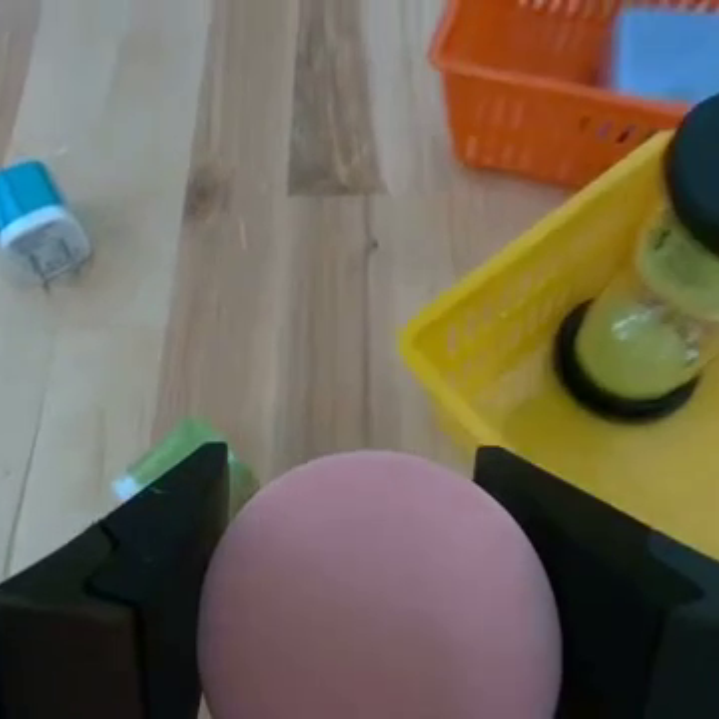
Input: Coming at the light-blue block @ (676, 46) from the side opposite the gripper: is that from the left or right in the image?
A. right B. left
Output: A
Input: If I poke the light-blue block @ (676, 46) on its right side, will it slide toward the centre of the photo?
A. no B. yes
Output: B
